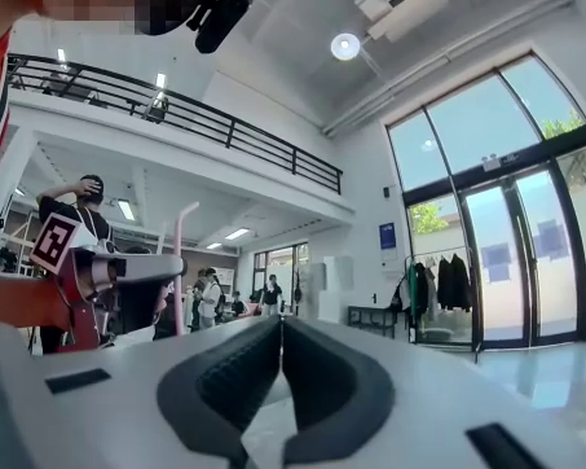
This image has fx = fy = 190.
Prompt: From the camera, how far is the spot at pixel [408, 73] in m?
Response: 2.66

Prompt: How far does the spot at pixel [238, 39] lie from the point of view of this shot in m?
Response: 3.01

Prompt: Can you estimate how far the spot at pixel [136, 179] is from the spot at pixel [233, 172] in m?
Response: 1.59

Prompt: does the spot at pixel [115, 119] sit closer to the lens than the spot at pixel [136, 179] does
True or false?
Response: true

